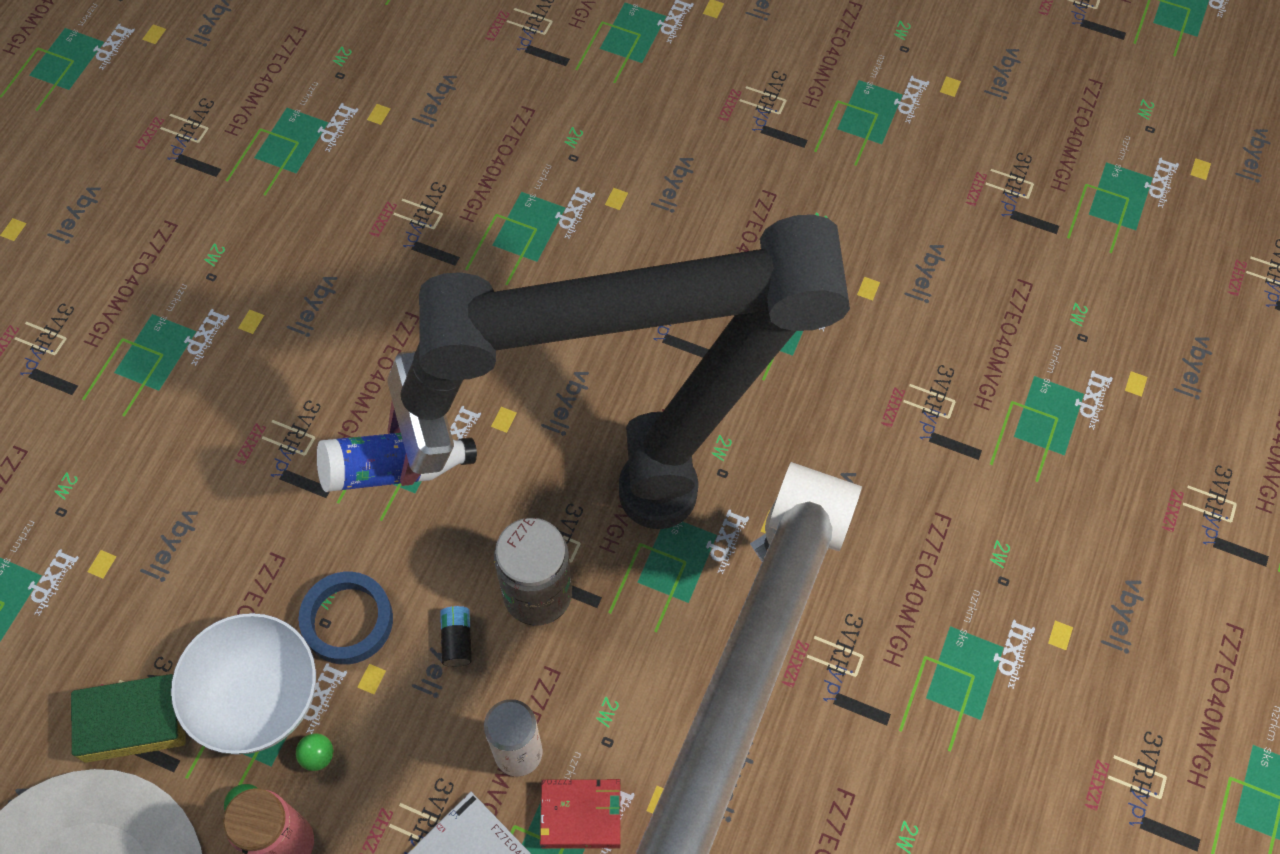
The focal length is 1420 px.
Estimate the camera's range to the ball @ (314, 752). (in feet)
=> 5.0 ft
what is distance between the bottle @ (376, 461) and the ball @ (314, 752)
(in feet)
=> 1.0 ft
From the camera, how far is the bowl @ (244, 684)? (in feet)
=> 5.2 ft
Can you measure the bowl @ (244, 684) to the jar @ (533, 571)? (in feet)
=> 1.2 ft
